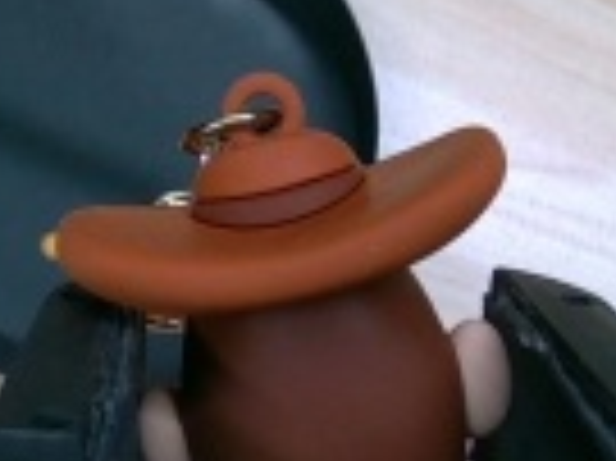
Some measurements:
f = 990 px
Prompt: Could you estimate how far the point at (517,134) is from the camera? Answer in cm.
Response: 32.1 centimeters

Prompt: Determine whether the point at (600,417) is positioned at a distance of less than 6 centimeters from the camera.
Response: No

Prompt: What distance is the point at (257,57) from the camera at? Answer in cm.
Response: 31.1 centimeters

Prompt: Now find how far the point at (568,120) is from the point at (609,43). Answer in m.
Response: 0.030 meters

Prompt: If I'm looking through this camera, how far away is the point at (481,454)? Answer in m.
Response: 0.109 meters

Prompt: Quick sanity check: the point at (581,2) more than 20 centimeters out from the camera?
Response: Yes

